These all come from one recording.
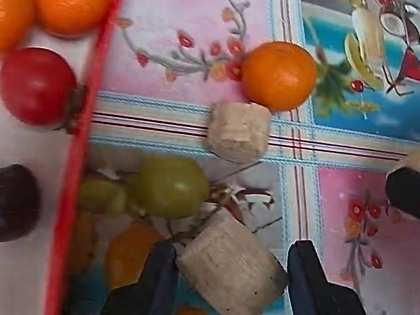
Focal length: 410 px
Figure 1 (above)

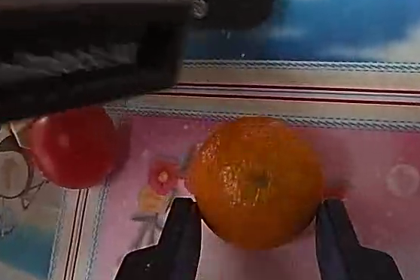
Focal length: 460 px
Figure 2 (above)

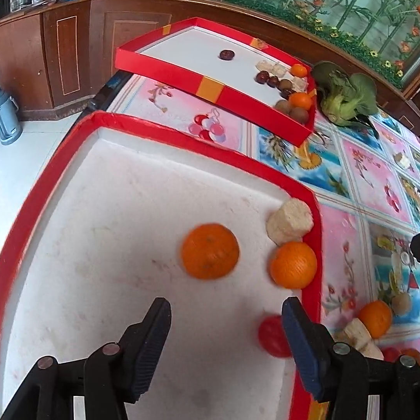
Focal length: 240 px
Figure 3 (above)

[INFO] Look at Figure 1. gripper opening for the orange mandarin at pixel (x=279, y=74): 36 mm.
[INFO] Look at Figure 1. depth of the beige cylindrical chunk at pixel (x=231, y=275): 111 mm.
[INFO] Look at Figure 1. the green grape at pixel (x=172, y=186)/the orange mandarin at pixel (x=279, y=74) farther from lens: The orange mandarin.
